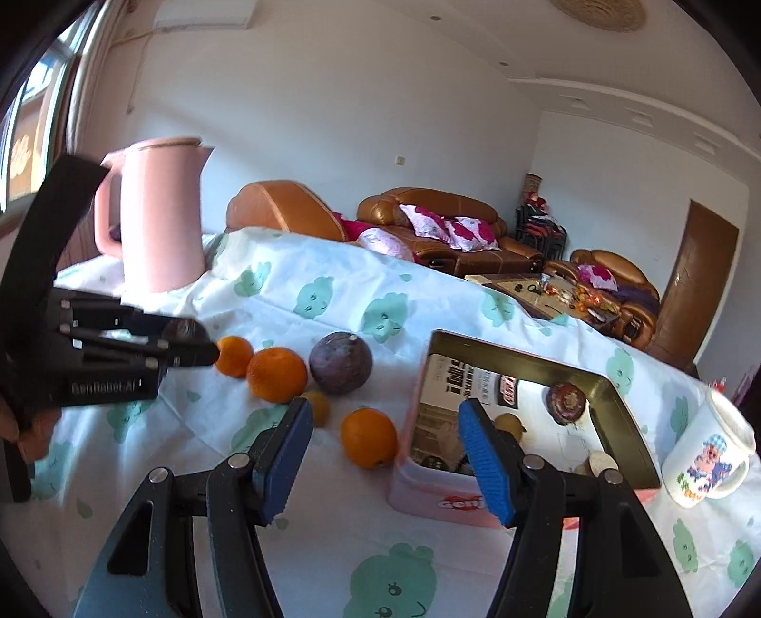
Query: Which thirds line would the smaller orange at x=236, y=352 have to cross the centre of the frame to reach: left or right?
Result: right
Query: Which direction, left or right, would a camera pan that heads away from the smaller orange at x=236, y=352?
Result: right
